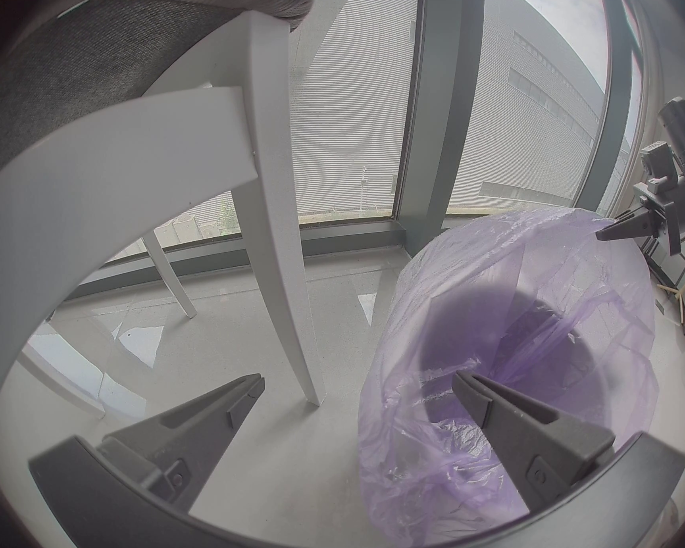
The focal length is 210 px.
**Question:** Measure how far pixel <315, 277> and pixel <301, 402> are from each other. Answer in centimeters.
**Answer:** 31 centimeters

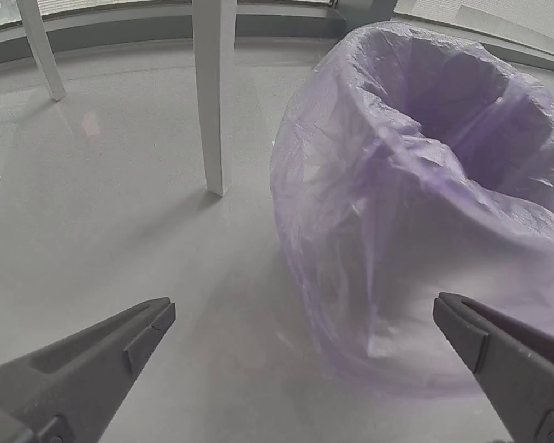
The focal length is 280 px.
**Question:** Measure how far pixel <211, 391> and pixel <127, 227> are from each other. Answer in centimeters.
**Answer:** 21 centimeters

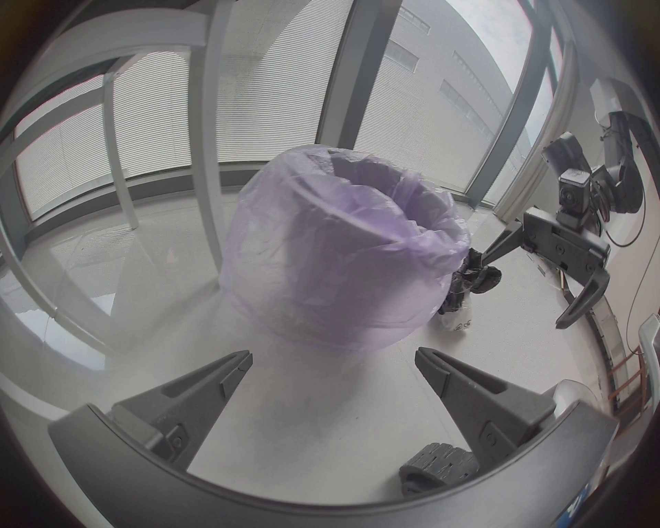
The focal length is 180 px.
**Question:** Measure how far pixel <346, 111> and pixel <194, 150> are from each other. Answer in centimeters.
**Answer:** 47 centimeters

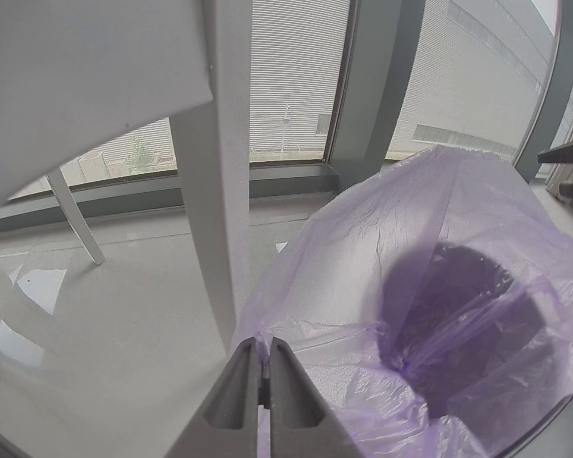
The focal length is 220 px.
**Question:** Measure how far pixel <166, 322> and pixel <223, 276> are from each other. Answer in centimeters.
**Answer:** 29 centimeters

